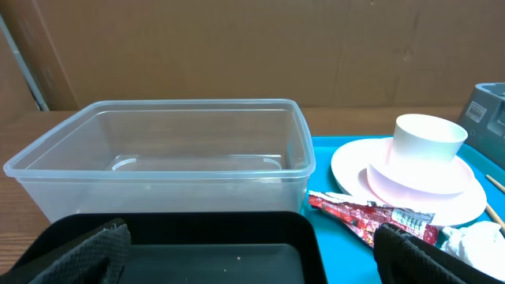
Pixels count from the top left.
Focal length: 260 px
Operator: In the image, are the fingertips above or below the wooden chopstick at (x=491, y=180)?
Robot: below
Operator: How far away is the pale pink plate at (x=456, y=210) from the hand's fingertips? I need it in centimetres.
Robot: 30.2
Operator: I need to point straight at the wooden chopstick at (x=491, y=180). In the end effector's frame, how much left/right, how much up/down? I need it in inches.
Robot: 13.3 to the right, 5.3 down
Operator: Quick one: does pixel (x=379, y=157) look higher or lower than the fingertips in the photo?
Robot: higher
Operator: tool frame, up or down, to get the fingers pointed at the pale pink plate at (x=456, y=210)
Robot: down
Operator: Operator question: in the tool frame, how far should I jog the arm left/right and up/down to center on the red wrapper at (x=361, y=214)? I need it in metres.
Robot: 0.120 to the right, 0.122 down
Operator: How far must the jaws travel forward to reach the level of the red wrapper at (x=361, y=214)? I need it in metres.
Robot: 0.148
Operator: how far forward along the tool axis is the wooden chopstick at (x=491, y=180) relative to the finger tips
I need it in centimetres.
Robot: 23.0
